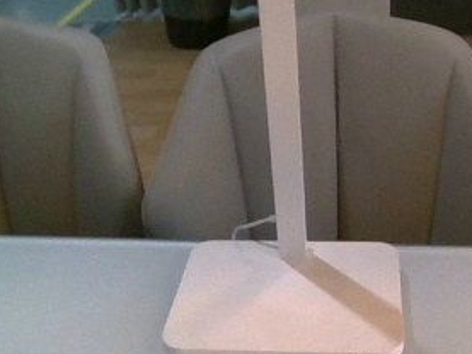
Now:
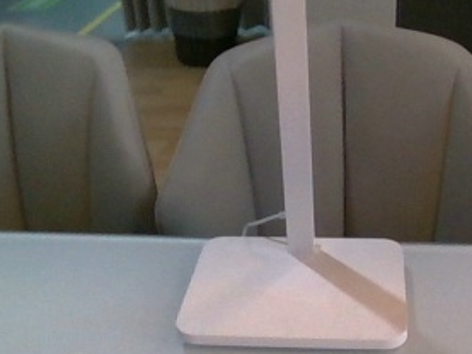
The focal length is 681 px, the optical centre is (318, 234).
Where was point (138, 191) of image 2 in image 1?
[124, 189]
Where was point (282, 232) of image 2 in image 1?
[272, 235]
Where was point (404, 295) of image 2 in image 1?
[400, 303]
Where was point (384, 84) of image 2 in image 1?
[378, 76]
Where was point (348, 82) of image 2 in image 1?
[341, 74]
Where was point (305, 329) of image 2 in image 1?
[297, 341]
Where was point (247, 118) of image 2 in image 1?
[237, 113]
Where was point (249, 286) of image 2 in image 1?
[239, 294]
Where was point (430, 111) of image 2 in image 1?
[426, 104]
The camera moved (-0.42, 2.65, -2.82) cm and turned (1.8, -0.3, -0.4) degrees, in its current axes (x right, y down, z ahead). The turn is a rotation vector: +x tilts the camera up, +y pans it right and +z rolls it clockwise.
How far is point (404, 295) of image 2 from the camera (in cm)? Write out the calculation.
Same point in image 1: (400, 303)
Lens distortion: small
Corrected for the turn = (400, 303) rotated by (-1.8, 0.3, 0.4) degrees = (403, 325)
Disparity in y = 325 - 295 = 30 px
Pixels from centre = 325 - 234 = 91 px
Depth = (focal length · move down - pixels from centre · move ahead) / disparity = (681 · 2.65 - 91 · (-2.82)) / 30 = (1804.65 - (-256.62)) / 30 = 2061.27 / 30 = 68.7 cm
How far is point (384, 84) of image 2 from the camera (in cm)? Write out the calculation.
Same point in image 1: (378, 76)
Lens distortion: small
Corrected for the turn = (378, 76) rotated by (-1.8, 0.3, 0.4) degrees = (382, 99)
Disparity in y = 99 - 84 = 15 px
Pixels from centre = 99 - 234 = -135 px
Depth = (focal length · move down - pixels from centre · move ahead) / disparity = (681 · 2.65 - (-135) · (-2.82)) / 15 = (1804.65 - 380.7) / 15 = 1423.95 / 15 = 94.9 cm
